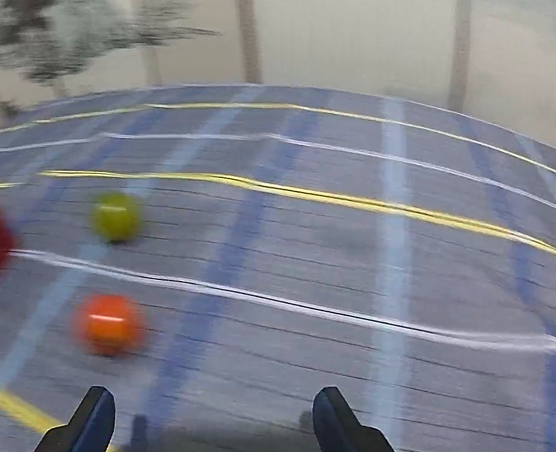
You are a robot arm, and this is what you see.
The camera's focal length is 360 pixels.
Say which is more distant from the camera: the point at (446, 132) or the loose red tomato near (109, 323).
The point at (446, 132) is the farther one.
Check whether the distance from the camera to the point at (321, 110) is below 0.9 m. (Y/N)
Y
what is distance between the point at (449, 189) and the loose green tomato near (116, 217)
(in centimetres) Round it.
Best guess: 28 cm.
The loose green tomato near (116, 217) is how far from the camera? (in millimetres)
Close to 228 mm.
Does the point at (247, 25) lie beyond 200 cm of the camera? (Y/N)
N
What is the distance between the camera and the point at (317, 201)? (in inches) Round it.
Roughly 11 in.
